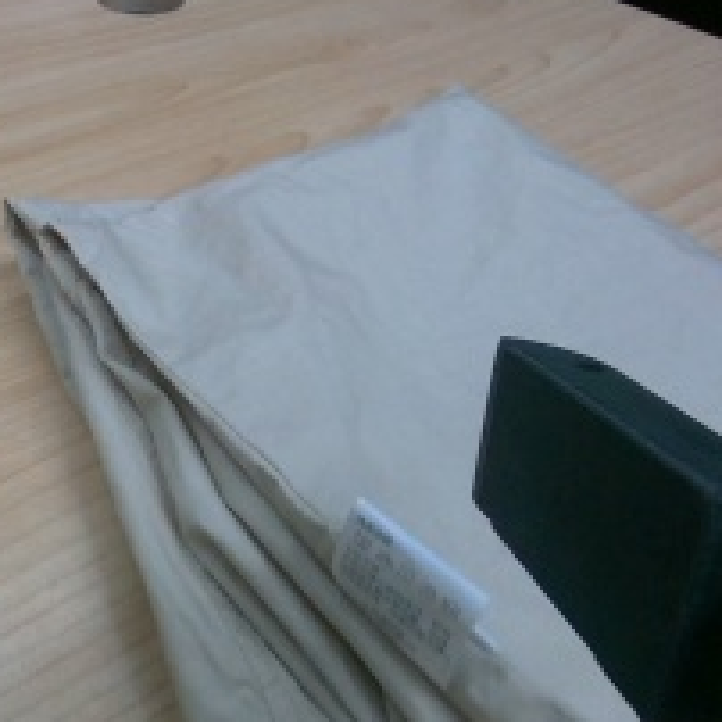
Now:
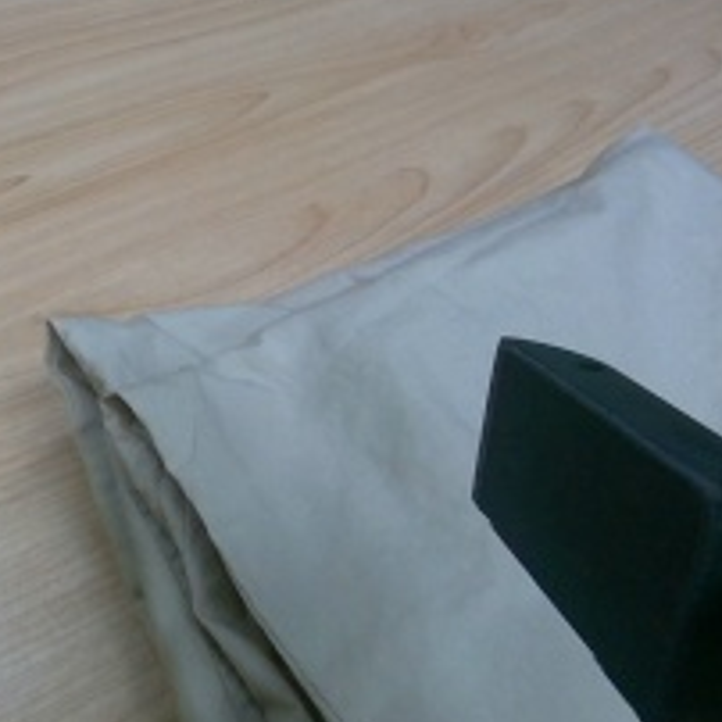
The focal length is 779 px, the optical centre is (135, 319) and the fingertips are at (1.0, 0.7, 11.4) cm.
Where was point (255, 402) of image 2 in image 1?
[149, 240]
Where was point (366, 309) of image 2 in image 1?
[229, 185]
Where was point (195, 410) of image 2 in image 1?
[104, 239]
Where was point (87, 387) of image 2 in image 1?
[32, 242]
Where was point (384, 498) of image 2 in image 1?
[232, 290]
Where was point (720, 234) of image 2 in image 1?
[493, 148]
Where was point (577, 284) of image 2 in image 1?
[383, 174]
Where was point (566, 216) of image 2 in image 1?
[381, 134]
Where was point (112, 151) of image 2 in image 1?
[62, 124]
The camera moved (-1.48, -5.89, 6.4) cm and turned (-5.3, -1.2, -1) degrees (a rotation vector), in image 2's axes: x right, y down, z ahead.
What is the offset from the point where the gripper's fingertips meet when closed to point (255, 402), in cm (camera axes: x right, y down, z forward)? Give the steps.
Match in image 1: (149, 240)
Lens distortion: small
With the camera's turn undone = (149, 240) rotated by (5.3, 1.2, 1) degrees = (168, 167)
Disparity in y = 167 - 402 = -235 px
Pixels from centre = 167 - 319 = -152 px
Depth = (focal length * move down - pixels from centre * move ahead) / disparity = (779 * (-5.89) - (-152) * 6.4) / (-235) = (-4588.31 - (-972.8)) / (-235) = -3615.51 / (-235) = 15.4 cm
Right of the camera = (x - centre x) * depth / focal length = (255 - 135) * 15.4 / 779 = 2.4 cm
Down from the camera = (y - centre y) * depth / focal length = (402 - 319) * 15.4 / 779 = 1.6 cm
Offset = (right, down, depth) - fingertips = (2.4, 1.6, 15.4) - (1.0, 0.7, 11.4) = (1.4, 0.9, 4.0) cm
Is that point where the fingertips would close? no
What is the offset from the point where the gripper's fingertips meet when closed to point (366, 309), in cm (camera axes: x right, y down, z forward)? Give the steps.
Match in image 1: (229, 185)
Lens distortion: small
With the camera's turn undone = (229, 185) rotated by (5.3, 1.2, 1) degrees = (251, 111)
Disparity in y = 111 - 309 = -198 px
Pixels from centre = 111 - 319 = -208 px
Depth = (focal length * move down - pixels from centre * move ahead) / disparity = (779 * (-5.89) - (-208) * 6.4) / (-198) = (-4588.31 - (-1331.2)) / (-198) = -3257.11 / (-198) = 16.5 cm
Right of the camera = (x - centre x) * depth / focal length = (366 - 135) * 16.5 / 779 = 4.9 cm
Down from the camera = (y - centre y) * depth / focal length = (309 - 319) * 16.5 / 779 = -0.2 cm
Offset = (right, down, depth) - fingertips = (4.9, -0.2, 16.5) - (1.0, 0.7, 11.4) = (3.9, -0.9, 5.1) cm
Is that point where the fingertips would close? no
